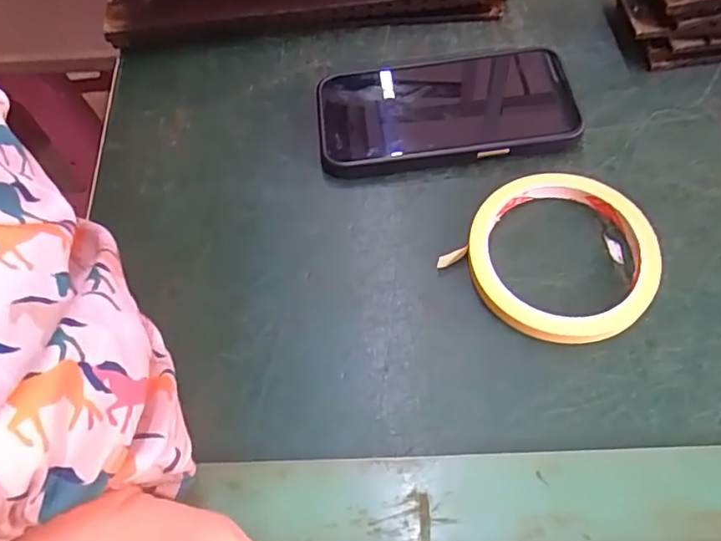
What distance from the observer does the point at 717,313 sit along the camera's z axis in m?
0.29

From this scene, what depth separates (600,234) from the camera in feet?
1.04

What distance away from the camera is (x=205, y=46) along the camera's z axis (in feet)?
1.33

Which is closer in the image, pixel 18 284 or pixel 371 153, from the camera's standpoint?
pixel 18 284

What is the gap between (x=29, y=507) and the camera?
0.18 metres

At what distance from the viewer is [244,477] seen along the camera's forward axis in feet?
0.86

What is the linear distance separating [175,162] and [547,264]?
223 millimetres

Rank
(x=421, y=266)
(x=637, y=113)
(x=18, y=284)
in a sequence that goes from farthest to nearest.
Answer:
(x=637, y=113) → (x=421, y=266) → (x=18, y=284)

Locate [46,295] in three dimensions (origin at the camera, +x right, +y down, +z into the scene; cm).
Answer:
(-12.4, 1.0, 23.5)

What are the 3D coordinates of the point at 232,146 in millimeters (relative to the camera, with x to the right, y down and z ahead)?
(-78, -75, 362)

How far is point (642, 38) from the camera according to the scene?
36.2cm

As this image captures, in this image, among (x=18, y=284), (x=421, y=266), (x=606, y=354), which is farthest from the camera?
(x=421, y=266)

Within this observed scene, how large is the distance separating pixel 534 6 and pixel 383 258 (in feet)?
0.73

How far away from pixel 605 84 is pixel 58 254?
325 millimetres

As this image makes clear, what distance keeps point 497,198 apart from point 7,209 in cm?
23.4

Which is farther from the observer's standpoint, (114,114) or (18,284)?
(114,114)

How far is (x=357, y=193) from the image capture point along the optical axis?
1.116 feet

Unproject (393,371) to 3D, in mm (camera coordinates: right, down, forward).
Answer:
(16, 49, 285)

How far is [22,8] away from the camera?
1.11 meters

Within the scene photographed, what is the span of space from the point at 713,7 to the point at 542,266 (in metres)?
0.20

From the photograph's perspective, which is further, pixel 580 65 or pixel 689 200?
pixel 580 65

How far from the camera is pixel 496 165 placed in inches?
13.47

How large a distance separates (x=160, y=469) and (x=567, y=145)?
270 millimetres
